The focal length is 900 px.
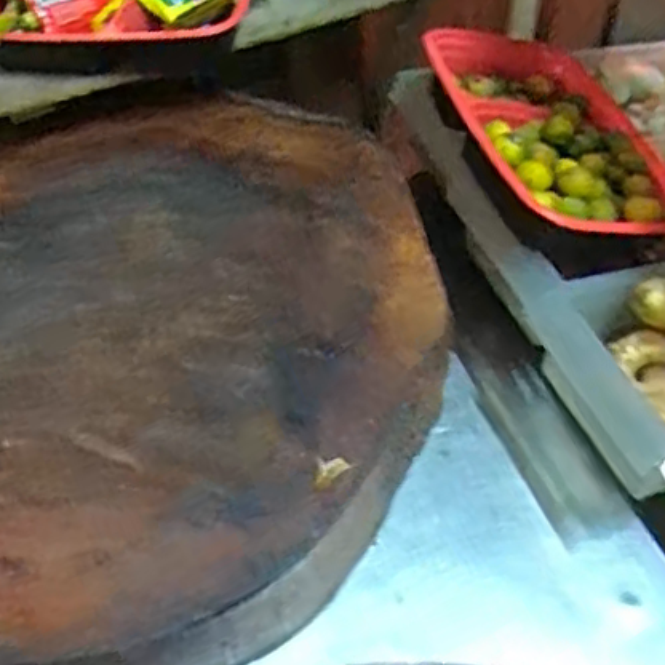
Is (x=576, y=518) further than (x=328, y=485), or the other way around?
(x=576, y=518)

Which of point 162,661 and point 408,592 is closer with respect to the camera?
point 162,661

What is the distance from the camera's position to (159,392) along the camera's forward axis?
57.4 cm

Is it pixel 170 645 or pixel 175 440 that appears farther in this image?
pixel 175 440

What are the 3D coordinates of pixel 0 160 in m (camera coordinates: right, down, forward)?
(-0.264, -0.137, 0.722)

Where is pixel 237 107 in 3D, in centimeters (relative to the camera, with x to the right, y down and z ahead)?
(-7.7, -18.2, 73.1)

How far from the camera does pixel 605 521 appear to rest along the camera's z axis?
1.984 ft

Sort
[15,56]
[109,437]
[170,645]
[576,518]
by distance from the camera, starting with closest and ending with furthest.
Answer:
[170,645], [109,437], [576,518], [15,56]

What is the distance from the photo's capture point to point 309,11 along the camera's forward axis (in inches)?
29.49

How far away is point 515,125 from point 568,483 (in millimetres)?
250

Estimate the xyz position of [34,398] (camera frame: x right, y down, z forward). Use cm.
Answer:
(-18.7, 4.1, 57.1)

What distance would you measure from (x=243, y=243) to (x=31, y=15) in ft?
0.777

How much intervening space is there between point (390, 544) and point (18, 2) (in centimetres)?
48.9

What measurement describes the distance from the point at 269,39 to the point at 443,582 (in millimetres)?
444

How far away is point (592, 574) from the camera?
588 millimetres

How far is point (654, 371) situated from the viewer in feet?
1.948

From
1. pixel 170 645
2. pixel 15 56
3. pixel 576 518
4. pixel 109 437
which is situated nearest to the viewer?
pixel 170 645

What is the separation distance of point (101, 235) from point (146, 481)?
0.204 metres

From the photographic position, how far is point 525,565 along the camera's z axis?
0.595 meters

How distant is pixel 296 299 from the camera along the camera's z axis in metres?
0.612

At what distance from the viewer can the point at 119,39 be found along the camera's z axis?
2.171 ft

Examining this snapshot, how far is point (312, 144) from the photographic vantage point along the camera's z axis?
69.8 cm

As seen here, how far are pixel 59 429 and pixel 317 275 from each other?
7.70 inches
